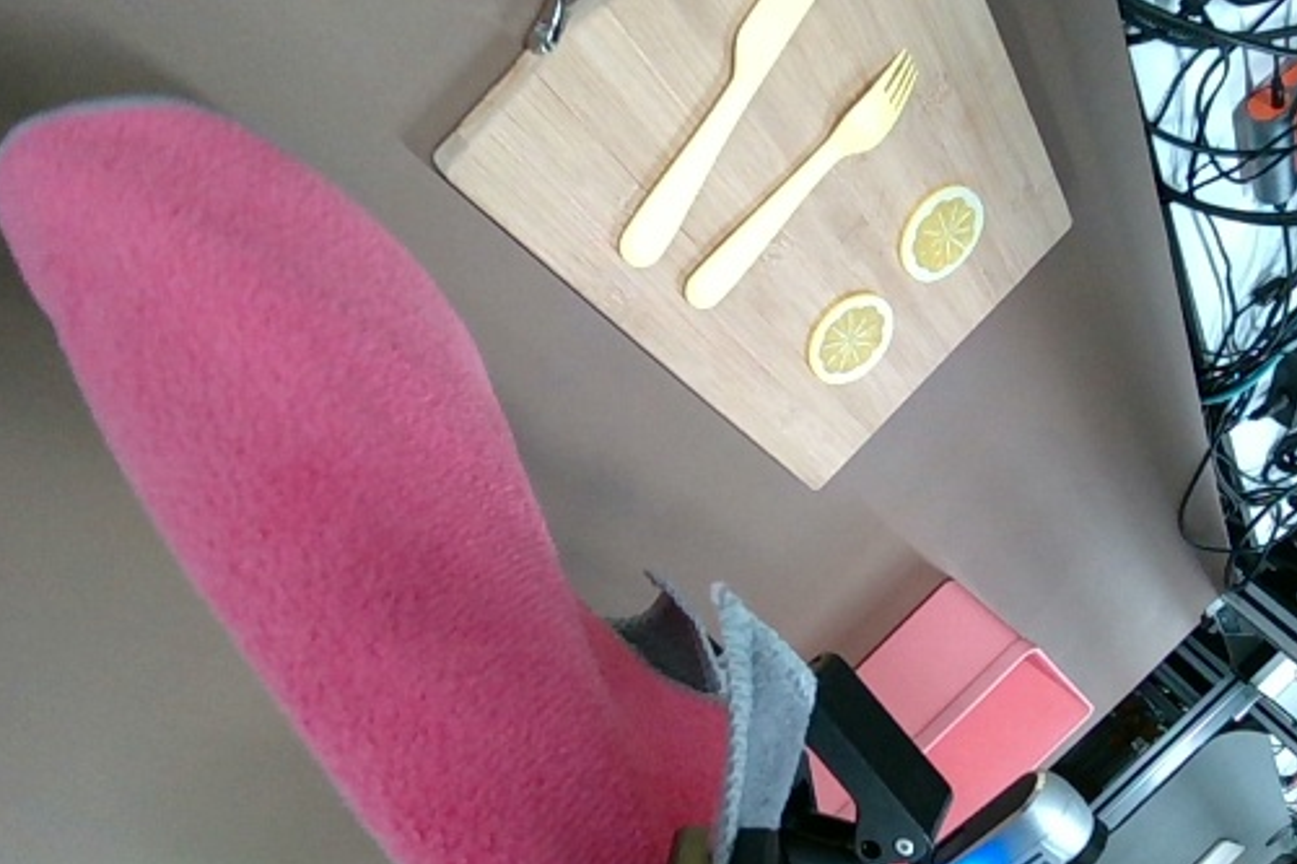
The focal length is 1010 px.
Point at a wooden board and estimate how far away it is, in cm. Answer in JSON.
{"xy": [566, 144], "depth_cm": 42.4}
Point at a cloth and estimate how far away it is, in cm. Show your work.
Position in the image: (286, 385)
Edges: (214, 603), (499, 408)
Apparent size = sqrt((499 - 214)^2 + (603 - 408)^2) = 345 px
Actual size ≈ 6.8 cm
Depth = focal length * actual size / apparent size = 1010 * 6.8 / 345 = 19.9 cm
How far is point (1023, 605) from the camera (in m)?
1.009
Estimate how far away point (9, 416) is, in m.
0.372
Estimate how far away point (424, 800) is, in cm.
17.1
